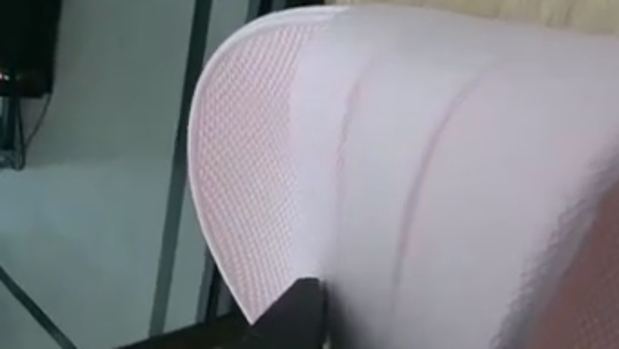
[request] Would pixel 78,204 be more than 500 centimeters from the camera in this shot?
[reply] no
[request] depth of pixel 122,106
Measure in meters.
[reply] about 1.857 meters
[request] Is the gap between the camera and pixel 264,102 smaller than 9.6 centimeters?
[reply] no
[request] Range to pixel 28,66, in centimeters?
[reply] about 206.1 centimeters
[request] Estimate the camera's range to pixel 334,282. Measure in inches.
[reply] about 4.1 inches
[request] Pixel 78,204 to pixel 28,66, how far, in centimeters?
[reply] about 50.8 centimeters
